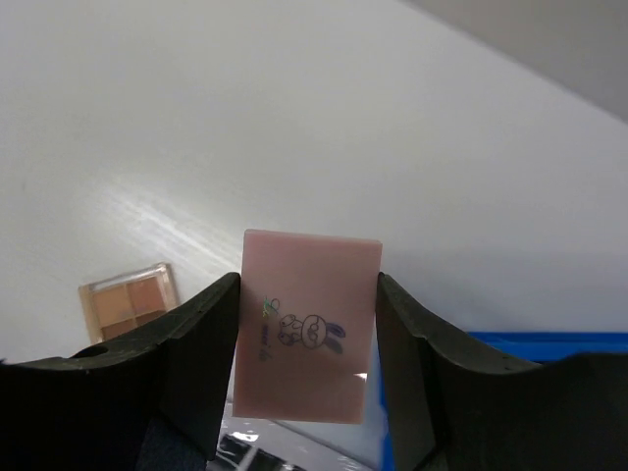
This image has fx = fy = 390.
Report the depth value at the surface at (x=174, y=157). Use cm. 30.4 cm
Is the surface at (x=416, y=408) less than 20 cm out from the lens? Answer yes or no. yes
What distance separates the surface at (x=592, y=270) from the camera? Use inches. 12.4 in
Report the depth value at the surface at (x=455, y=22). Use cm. 33.0 cm
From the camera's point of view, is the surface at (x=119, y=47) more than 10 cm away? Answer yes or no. yes
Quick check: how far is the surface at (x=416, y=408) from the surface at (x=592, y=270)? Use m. 0.311 m
